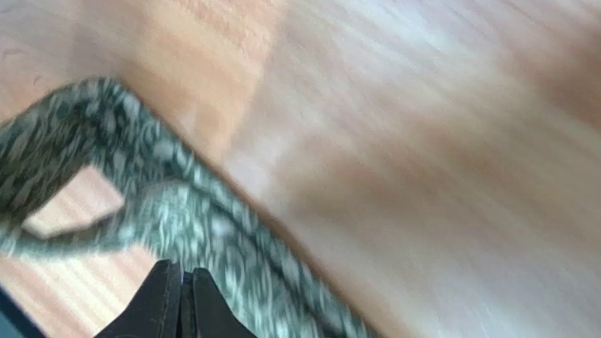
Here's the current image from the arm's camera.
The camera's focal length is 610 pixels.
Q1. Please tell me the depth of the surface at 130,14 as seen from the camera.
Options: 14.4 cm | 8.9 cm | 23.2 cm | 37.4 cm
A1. 14.4 cm

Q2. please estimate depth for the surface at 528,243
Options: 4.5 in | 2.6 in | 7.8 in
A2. 4.5 in

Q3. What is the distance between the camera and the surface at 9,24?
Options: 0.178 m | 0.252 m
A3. 0.178 m

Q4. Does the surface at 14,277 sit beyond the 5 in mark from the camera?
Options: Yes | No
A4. Yes

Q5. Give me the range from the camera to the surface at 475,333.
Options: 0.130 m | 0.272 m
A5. 0.130 m

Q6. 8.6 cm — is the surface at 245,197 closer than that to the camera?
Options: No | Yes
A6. No

